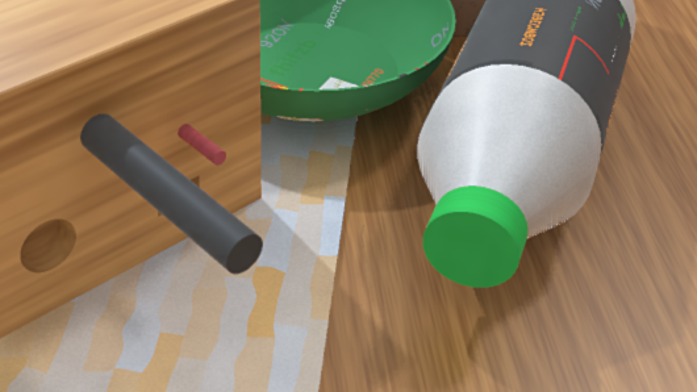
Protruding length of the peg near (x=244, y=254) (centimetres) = 6.8
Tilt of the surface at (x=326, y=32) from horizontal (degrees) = 0
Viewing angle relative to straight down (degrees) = 50
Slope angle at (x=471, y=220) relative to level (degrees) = 89
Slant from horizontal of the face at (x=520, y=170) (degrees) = 39
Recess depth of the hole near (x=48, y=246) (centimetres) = 1.1
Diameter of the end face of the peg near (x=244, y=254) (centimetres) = 1.2
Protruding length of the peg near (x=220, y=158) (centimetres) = 1.8
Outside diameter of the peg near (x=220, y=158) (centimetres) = 0.5
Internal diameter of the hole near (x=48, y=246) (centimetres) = 1.9
